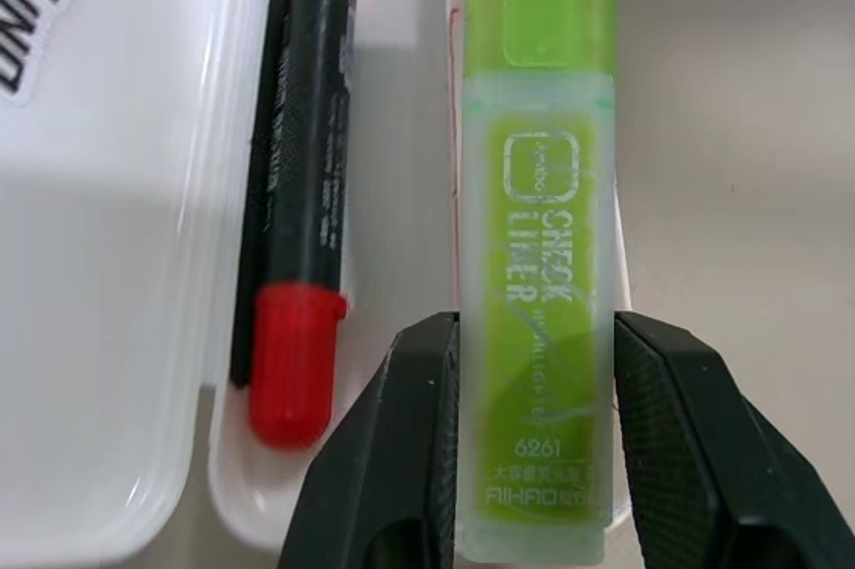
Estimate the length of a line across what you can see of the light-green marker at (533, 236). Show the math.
True span ≈ 2.4 cm
Endpoints: (460, 236), (614, 237)
Span in pixels = √((614 - 460)² + (237 - 236)²) = 154 px
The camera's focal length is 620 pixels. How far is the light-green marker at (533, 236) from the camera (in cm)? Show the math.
Depth = focal length × true span / span in pixels = 620 × 2.4 / 154 = 9.7 cm
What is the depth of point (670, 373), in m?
0.074
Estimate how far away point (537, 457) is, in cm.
9.5
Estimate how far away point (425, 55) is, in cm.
17.0
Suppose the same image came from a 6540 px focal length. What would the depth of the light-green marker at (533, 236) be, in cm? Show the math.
Depth = focal length × true span / span in pixels = 6540 × 2.4 / 154 = 101.9 cm
